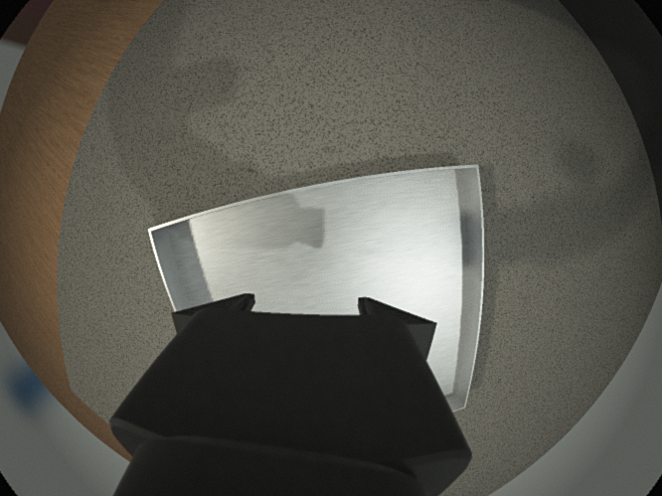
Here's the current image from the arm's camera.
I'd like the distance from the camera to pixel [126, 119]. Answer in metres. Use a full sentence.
From the lens, pixel [126, 119] is about 0.161 m away.
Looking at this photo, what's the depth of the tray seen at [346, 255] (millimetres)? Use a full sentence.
The estimated depth of the tray seen at [346, 255] from the camera is 195 mm.
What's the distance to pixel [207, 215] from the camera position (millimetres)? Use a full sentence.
Pixel [207, 215] is at a depth of 184 mm.
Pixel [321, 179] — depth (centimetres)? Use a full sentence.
The distance between the lens and pixel [321, 179] is 18.4 cm.
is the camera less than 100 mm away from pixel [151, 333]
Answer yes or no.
No
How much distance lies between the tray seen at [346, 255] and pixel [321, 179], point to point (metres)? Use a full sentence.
The distance of the tray seen at [346, 255] from pixel [321, 179] is about 0.063 m.
